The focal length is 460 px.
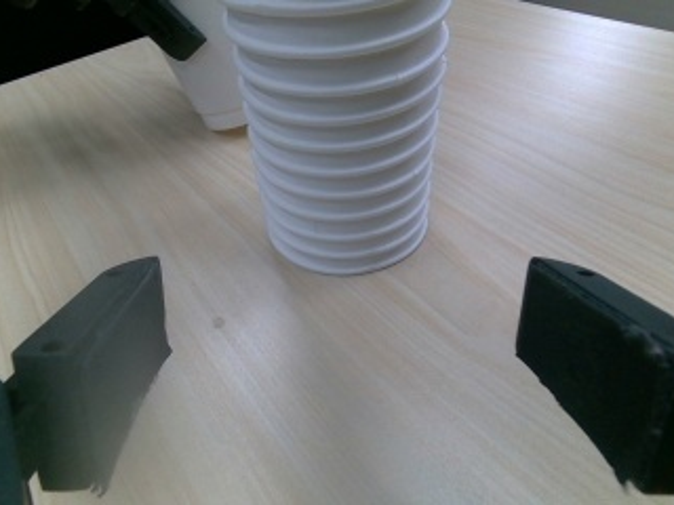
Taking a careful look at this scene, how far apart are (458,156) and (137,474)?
24.3 centimetres

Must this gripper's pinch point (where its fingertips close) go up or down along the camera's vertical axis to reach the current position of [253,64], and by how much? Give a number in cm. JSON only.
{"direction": "up", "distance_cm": 7.6}

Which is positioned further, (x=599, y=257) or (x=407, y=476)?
(x=599, y=257)

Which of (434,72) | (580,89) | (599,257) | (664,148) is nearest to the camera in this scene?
(434,72)

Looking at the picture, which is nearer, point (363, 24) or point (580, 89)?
point (363, 24)

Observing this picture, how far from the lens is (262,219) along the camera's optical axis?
0.848ft

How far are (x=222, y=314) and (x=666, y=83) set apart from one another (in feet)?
1.16

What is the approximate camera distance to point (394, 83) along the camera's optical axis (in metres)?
0.16

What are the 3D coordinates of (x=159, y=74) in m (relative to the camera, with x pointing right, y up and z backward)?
(-0.168, 0.168, -0.418)

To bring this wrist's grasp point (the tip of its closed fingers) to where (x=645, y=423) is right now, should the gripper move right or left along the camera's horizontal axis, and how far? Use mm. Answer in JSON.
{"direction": "right", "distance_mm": 46}

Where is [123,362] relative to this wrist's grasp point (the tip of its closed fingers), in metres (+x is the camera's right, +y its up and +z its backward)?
(-0.037, -0.013, 0.036)

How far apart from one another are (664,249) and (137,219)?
0.28 m

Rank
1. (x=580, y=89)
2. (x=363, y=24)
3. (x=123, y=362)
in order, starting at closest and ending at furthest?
(x=123, y=362)
(x=363, y=24)
(x=580, y=89)

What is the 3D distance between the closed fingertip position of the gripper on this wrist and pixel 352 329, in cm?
9.4

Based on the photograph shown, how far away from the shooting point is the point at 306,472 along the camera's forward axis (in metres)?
0.16

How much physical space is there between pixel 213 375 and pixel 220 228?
9.5cm

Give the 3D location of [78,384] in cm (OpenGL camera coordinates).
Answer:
(-3.7, -1.9, -6.3)

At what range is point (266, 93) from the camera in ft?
0.57

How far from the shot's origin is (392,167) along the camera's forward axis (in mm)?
192

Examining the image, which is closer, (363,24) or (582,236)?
(363,24)

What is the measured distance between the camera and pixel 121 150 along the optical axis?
1.064ft

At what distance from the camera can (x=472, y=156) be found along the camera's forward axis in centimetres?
29.2

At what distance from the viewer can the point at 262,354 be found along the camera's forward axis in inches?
7.67

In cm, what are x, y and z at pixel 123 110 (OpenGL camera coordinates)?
(-18.0, 11.9, -37.0)

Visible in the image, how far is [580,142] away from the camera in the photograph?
298mm

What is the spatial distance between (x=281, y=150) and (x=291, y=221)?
1.46 inches

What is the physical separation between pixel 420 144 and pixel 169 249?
143 mm
